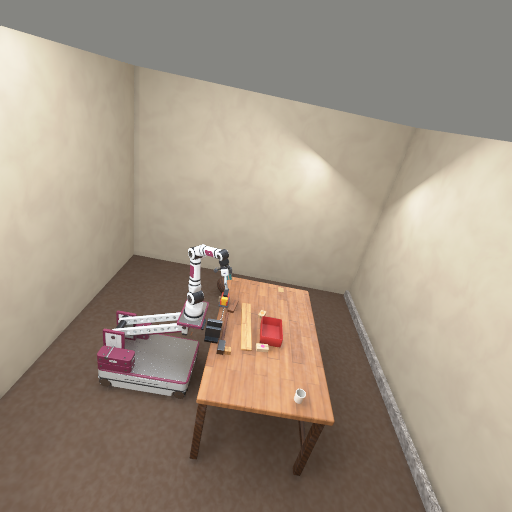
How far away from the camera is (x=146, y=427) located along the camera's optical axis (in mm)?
2409

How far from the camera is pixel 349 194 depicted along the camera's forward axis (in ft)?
13.503

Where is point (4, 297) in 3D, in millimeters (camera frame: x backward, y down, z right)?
(-2222, 314, -1903)

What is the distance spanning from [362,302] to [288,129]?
2.609 meters

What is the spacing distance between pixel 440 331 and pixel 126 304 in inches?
134.13

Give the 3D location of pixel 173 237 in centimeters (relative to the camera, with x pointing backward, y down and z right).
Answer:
(-453.9, -28.6, -127.5)

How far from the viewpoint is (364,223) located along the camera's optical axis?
4.299 m

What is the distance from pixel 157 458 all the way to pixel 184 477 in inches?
9.87

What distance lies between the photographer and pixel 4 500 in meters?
1.855

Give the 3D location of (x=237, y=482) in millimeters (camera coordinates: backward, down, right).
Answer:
(-2189, 1688, -138)

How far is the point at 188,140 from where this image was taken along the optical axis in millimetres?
3885

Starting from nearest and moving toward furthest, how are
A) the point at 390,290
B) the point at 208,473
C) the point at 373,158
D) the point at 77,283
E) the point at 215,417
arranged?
the point at 208,473 < the point at 215,417 < the point at 77,283 < the point at 390,290 < the point at 373,158

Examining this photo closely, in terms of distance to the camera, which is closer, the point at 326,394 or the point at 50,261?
the point at 326,394

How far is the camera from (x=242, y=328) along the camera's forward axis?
8.241 ft

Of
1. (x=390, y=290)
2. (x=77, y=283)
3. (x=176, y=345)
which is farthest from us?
(x=390, y=290)

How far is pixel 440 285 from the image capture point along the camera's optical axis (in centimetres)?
271.0

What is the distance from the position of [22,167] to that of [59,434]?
6.640 ft

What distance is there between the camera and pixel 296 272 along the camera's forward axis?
4.725m

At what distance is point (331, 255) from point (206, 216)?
2002 millimetres

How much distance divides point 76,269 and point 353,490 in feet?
10.737

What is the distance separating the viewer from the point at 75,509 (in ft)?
6.176

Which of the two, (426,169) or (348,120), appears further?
(348,120)

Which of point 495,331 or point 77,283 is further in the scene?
point 77,283
